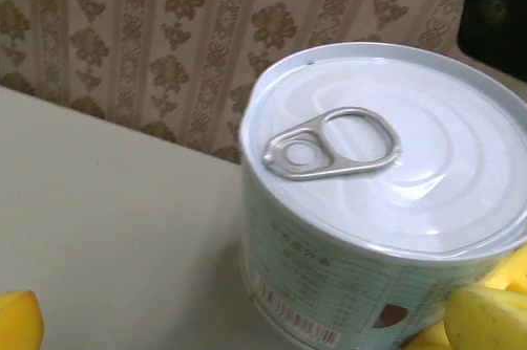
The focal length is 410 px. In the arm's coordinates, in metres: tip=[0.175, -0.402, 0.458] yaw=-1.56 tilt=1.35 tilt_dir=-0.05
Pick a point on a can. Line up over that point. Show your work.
Can: pixel (397, 170)
Going straight down, the gripper lands: below the image
Error right in the image ≈ 0.029 m
Error up in the image ≈ 0.021 m
Image right, in the arm's axes = (cos(yaw), sin(yaw)) = (cos(-1.56), sin(-1.56)) = (0.011, -1.000)
Image up, in the arm's axes = (-sin(yaw), cos(yaw)) = (1.000, 0.011)
Move = error right × image right + error up × image up = 0.029 × (0.011, -1.000) + 0.021 × (1.000, 0.011) = (0.021, -0.029) m
Goal = tip + move = (0.175, -0.402) + (0.021, -0.029) = (0.196, -0.431) m
Length of the move = √(0.021² + (-0.029)²) = 0.036 m
Lined up to begin with (within 0.02 m)? 0.036 ≥ 0.02, so no
